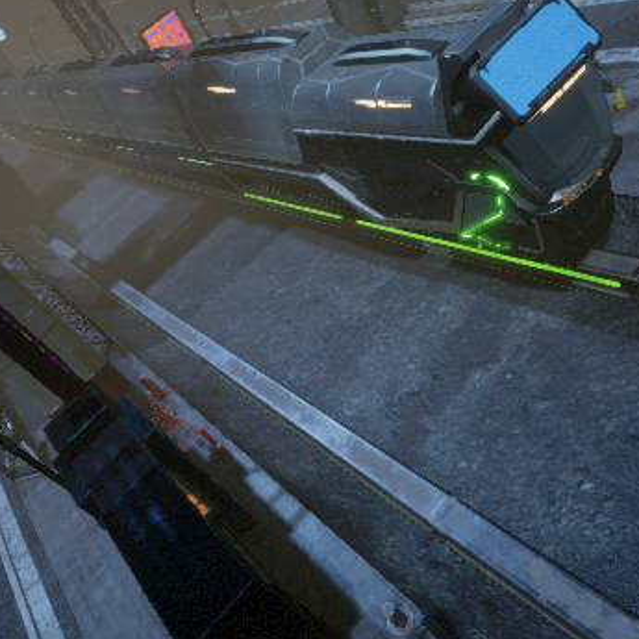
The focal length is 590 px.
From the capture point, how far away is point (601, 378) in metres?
11.9

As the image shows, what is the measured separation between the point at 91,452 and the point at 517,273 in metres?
10.8

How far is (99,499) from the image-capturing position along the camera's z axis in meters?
9.11

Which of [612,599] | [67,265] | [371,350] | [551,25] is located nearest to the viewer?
[612,599]

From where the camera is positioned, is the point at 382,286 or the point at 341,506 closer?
the point at 341,506

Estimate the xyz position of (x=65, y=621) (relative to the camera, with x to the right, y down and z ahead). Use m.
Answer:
(-5.51, 6.60, 12.35)

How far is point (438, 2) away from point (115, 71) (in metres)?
14.8

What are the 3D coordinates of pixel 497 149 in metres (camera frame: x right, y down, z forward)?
(3.41, -3.19, 11.67)

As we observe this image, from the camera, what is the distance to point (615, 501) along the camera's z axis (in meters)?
10.0

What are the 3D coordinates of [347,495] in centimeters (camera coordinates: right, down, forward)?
(61, 383, 1244)

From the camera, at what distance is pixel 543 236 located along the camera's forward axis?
12852mm

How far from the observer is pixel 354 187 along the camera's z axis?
54.3 feet

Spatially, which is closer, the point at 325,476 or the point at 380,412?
the point at 325,476

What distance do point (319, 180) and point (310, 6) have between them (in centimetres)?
2608

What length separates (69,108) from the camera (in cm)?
3432

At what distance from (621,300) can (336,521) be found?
7842 millimetres

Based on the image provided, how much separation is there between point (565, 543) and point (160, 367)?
513 inches

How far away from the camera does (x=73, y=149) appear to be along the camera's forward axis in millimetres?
39805

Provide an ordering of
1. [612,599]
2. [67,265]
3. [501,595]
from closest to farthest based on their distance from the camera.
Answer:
[612,599] < [501,595] < [67,265]

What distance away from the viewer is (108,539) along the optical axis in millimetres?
13535

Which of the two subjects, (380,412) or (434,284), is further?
(434,284)

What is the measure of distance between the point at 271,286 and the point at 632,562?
45.3ft

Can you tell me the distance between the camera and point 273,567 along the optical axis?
1093 cm
